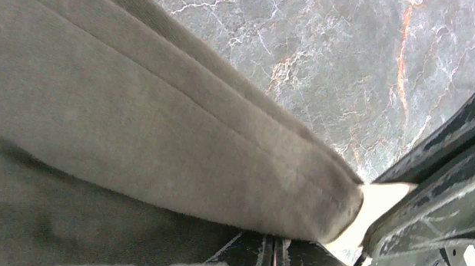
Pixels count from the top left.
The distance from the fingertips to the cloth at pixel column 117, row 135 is 3 in.
